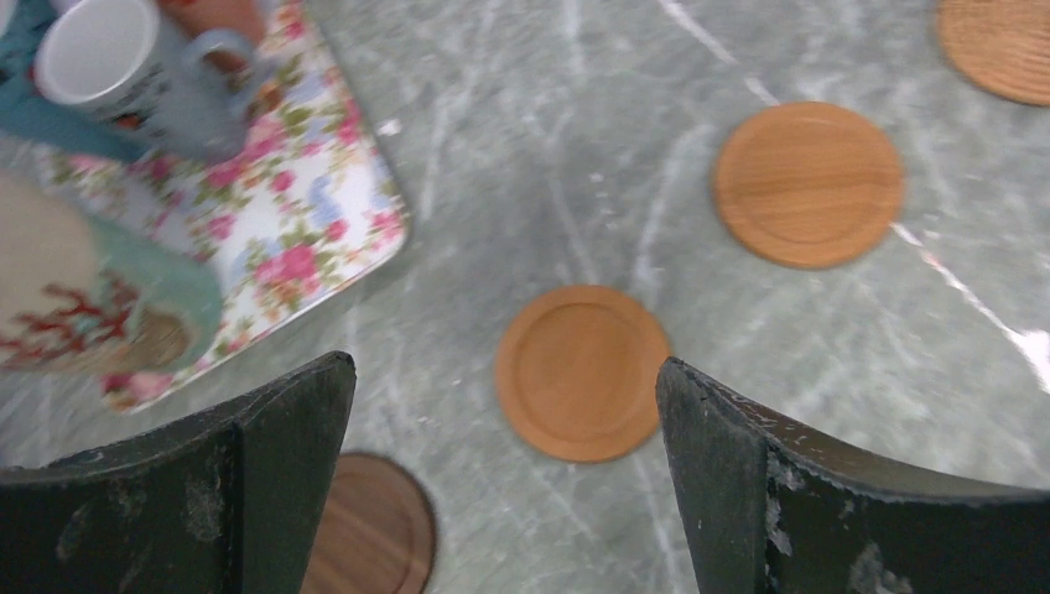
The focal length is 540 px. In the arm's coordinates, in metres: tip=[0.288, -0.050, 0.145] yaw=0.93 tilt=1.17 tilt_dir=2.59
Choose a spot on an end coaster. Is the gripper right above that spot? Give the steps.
End coaster: at (585, 349)
Spot straight below the gripper: (565, 401)
Error right in the image: about 0.011 m
Error up in the image: about 0.026 m
Image right, in the arm's axes = (cos(yaw), sin(yaw)) = (cos(0.93), sin(0.93)) = (0.598, 0.802)
Image up, in the arm's axes = (-sin(yaw), cos(yaw)) = (-0.802, 0.598)
Move = error right * image right + error up * image up = 0.011 * (0.598, 0.802) + 0.026 * (-0.802, 0.598) = (-0.014, 0.024) m
Target = tip + move = (0.288, -0.050) + (-0.014, 0.024) = (0.274, -0.026) m
Length of the move = sqrt((-0.014)^2 + 0.024^2) = 0.028 m
Lined up (within 0.02 m)? 0.028 >= 0.02, so no
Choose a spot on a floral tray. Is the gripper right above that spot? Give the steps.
Floral tray: at (290, 215)
Spot straight below the gripper: (565, 401)
Error right in the image: about -0.170 m
Error up in the image: about 0.115 m
Image right, in the arm's axes = (cos(yaw), sin(yaw)) = (cos(0.93), sin(0.93)) = (0.598, 0.802)
Image up, in the arm's axes = (-sin(yaw), cos(yaw)) = (-0.802, 0.598)
Move = error right * image right + error up * image up = -0.170 * (0.598, 0.802) + 0.115 * (-0.802, 0.598) = (-0.194, -0.068) m
Target = tip + move = (0.288, -0.050) + (-0.194, -0.068) = (0.094, -0.118) m
Length of the move = sqrt((-0.194)^2 + (-0.068)^2) = 0.206 m
Lined up (within 0.02 m)? 0.206 >= 0.02, so no
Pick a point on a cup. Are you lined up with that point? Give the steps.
Cup: at (121, 68)
Spot straight below the gripper: (565, 401)
Error right in the image: about -0.214 m
Error up in the image: about 0.162 m
Image right, in the arm's axes = (cos(yaw), sin(yaw)) = (cos(0.93), sin(0.93)) = (0.598, 0.802)
Image up, in the arm's axes = (-sin(yaw), cos(yaw)) = (-0.802, 0.598)
Move = error right * image right + error up * image up = -0.214 * (0.598, 0.802) + 0.162 * (-0.802, 0.598) = (-0.258, -0.075) m
Target = tip + move = (0.288, -0.050) + (-0.258, -0.075) = (0.030, -0.125) m
Length of the move = sqrt((-0.258)^2 + (-0.075)^2) = 0.269 m
Lined up (within 0.02 m)? 0.269 >= 0.02, so no
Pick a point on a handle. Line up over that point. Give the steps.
Handle: at (221, 40)
Spot straight below the gripper: (565, 401)
Error right in the image: about -0.172 m
Error up in the image: about 0.186 m
Image right, in the arm's axes = (cos(yaw), sin(yaw)) = (cos(0.93), sin(0.93)) = (0.598, 0.802)
Image up, in the arm's axes = (-sin(yaw), cos(yaw)) = (-0.802, 0.598)
Move = error right * image right + error up * image up = -0.172 * (0.598, 0.802) + 0.186 * (-0.802, 0.598) = (-0.252, -0.027) m
Target = tip + move = (0.288, -0.050) + (-0.252, -0.027) = (0.036, -0.077) m
Length of the move = sqrt((-0.252)^2 + (-0.027)^2) = 0.253 m
Lined up before moving (within 0.02 m)? 0.253 >= 0.02, so no
